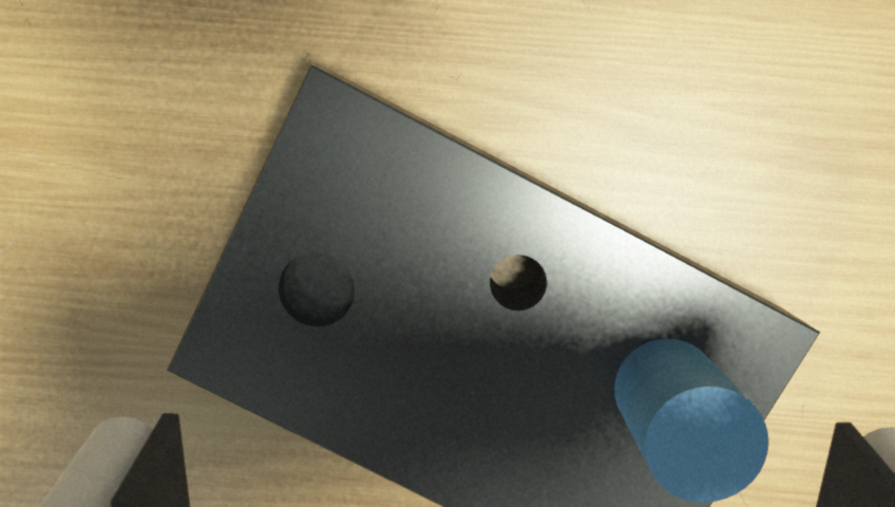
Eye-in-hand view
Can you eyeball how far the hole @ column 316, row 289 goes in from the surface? Around 0.004 m
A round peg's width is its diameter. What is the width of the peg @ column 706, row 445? Around 0.020 m
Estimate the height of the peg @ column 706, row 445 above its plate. Around 0.027 m
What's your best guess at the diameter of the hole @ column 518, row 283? Around 0.011 m
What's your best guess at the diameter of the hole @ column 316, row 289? Around 0.015 m
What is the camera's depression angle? Around 80°
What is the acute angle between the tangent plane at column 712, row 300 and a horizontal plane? Around 0°
